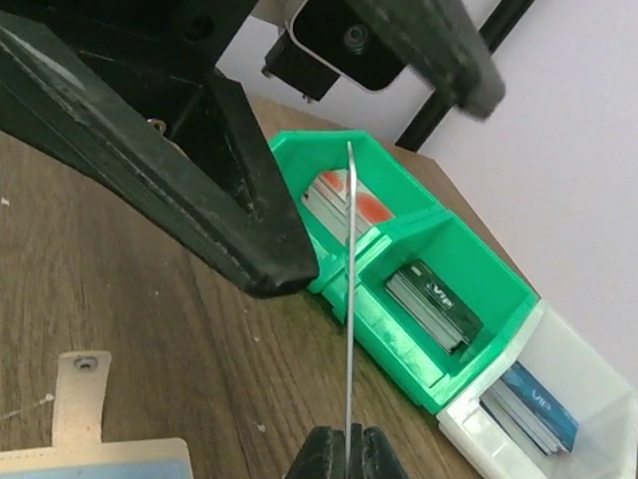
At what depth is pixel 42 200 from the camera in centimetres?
34.9

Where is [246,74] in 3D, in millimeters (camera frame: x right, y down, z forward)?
(-96, -221, 719)

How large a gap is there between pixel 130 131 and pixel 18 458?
0.205m

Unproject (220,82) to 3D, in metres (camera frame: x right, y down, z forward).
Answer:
(-0.024, -0.038, 0.131)

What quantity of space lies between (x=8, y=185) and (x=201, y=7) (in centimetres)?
27.4

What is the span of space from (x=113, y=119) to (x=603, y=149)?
0.708 m

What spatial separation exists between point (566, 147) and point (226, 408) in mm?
604

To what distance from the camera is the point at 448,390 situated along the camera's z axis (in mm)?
356

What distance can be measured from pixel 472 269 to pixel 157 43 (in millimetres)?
423

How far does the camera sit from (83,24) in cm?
11.1

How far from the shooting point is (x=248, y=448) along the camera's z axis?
291 mm

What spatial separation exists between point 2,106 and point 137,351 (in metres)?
0.232

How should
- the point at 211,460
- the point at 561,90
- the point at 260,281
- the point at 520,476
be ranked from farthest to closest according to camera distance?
the point at 561,90, the point at 520,476, the point at 211,460, the point at 260,281

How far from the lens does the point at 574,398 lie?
1.523 feet

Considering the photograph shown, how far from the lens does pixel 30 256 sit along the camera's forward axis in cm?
31.1

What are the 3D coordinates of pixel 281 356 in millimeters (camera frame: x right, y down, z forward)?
(-26, 81, 359)

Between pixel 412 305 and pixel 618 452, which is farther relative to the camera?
pixel 412 305

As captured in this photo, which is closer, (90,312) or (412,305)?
(90,312)

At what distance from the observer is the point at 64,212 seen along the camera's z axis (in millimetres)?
351

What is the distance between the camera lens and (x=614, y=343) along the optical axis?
62.4 cm

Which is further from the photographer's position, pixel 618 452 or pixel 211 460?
pixel 618 452

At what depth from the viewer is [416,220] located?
45.1 centimetres

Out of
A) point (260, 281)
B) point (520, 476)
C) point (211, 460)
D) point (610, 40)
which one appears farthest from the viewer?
point (610, 40)
